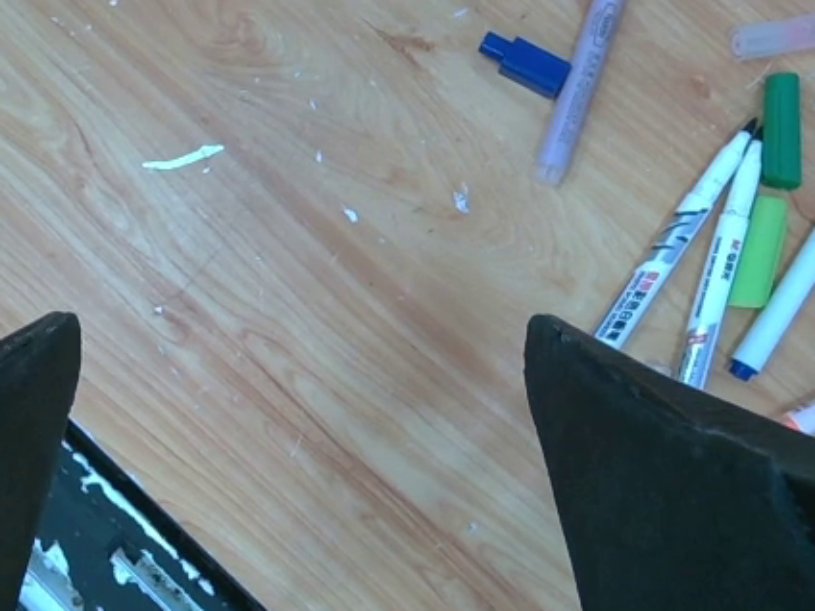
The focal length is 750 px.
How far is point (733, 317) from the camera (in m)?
0.275
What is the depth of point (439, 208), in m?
0.290
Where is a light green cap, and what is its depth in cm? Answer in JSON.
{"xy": [769, 216], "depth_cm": 26.7}
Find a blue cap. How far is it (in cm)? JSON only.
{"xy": [535, 68], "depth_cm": 27.8}
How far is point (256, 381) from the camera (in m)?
0.295
